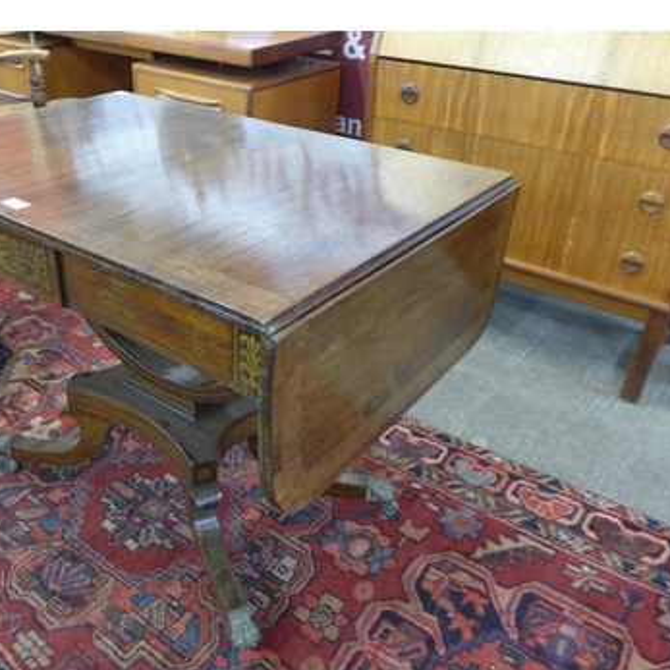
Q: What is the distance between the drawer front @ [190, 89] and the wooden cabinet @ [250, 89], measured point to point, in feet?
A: Estimated: 0.7 feet.
